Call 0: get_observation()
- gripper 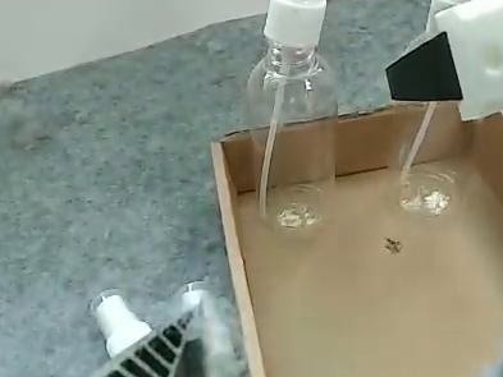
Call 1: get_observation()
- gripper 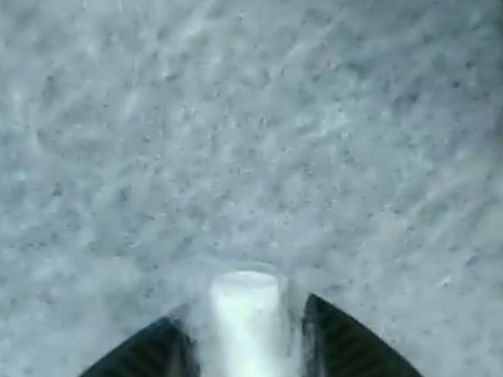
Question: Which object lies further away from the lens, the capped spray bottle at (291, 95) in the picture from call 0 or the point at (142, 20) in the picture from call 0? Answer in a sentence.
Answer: Measured from the camera, the farther of the capped spray bottle at (291, 95) in the picture from call 0 and the point at (142, 20) in the picture from call 0 is the point at (142, 20) in the picture from call 0.

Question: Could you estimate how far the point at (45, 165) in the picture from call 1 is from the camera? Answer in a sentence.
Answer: Measured from the camera, the point at (45, 165) in the picture from call 1 is 12.0 cm away.

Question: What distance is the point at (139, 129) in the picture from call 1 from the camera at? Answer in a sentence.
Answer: The z-distance from the camera to the point at (139, 129) in the picture from call 1 is 11.8 cm.

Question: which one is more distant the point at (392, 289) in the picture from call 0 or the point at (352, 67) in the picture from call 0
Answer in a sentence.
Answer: Of the point at (392, 289) in the picture from call 0 and the point at (352, 67) in the picture from call 0, the one with the larger depth is the point at (352, 67) in the picture from call 0.

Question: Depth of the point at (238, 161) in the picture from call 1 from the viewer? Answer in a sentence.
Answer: The estimated depth of the point at (238, 161) in the picture from call 1 from the camera is 11.9 cm.

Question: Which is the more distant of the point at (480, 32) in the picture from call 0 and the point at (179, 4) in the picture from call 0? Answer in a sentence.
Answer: Of the two, the point at (480, 32) in the picture from call 0 and the point at (179, 4) in the picture from call 0, the farther is the point at (179, 4) in the picture from call 0.

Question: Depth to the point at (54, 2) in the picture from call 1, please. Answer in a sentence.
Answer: The distance from the camera to the point at (54, 2) in the picture from call 1 is 11.2 cm.

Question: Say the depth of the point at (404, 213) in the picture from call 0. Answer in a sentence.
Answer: In camera coordinates, the point at (404, 213) in the picture from call 0 has a depth of 31.1 cm.

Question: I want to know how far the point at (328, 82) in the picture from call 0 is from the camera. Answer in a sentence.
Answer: The distance from the camera to the point at (328, 82) in the picture from call 0 is 25.9 cm.

